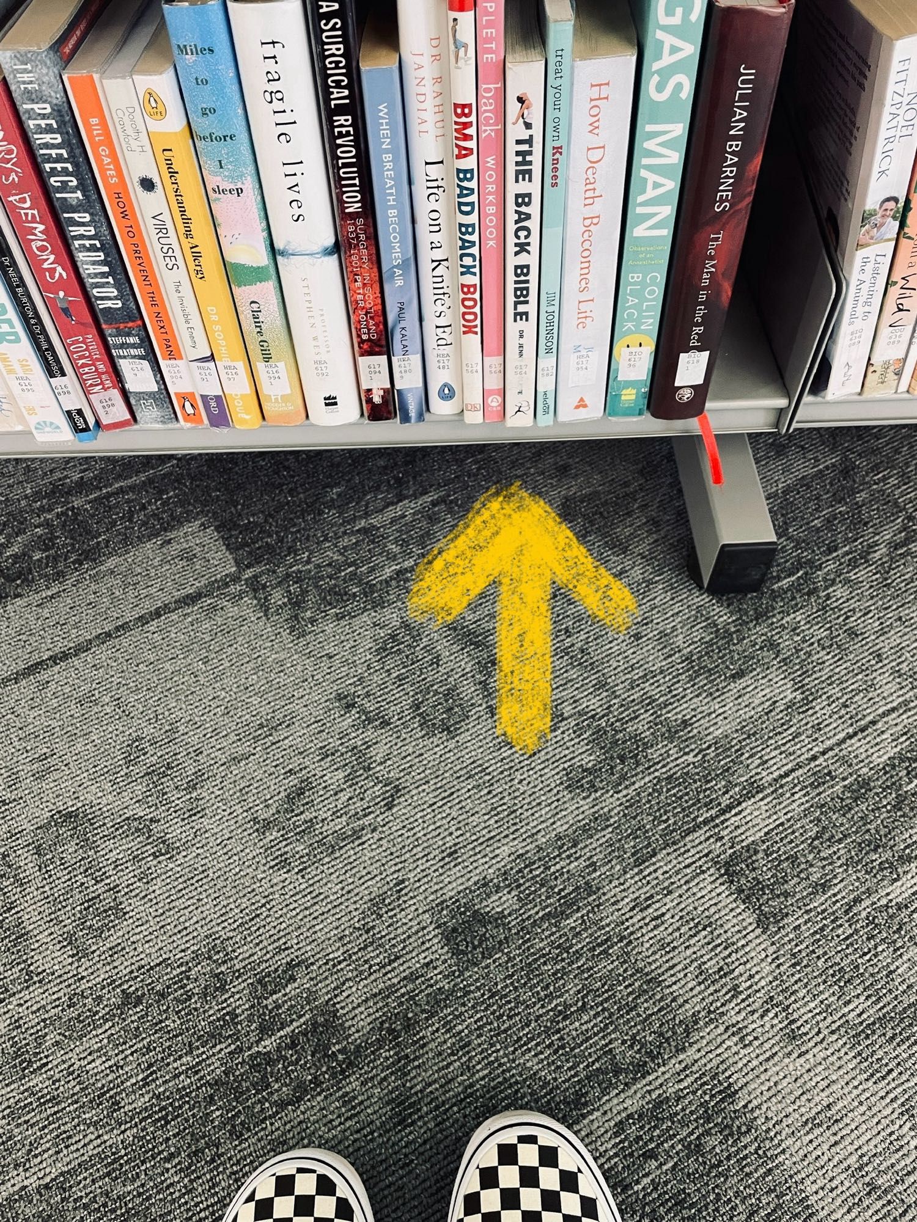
Of point (114,665) and the white book spine near (522,237), which has the smaller depth? The white book spine near (522,237).
Estimate the true distance between the book spine near (554,206) and the white book spine near (522,237). Measure in cm. 2.3cm.
Taking 100cm as the threshold, is the book spine near (554,206) beyond it from the camera? No.
What depth does the camera see point (334,551) at, in cm? 95.9cm.
Give me the depth of point (215,904). Measure in cm. 81.9cm.
